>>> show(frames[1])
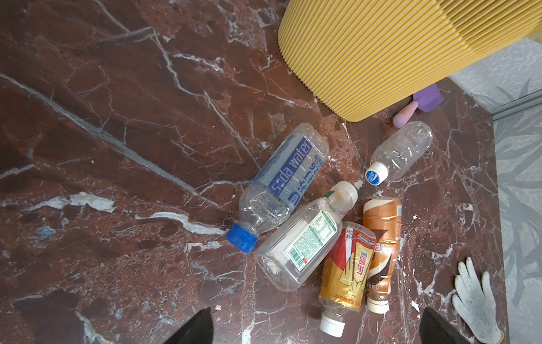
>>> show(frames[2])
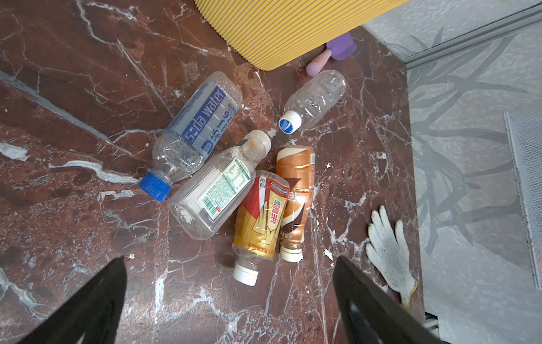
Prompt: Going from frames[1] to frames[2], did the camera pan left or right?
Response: right

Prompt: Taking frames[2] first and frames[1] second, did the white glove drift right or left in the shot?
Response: right

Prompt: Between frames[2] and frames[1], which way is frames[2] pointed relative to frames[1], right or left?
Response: right

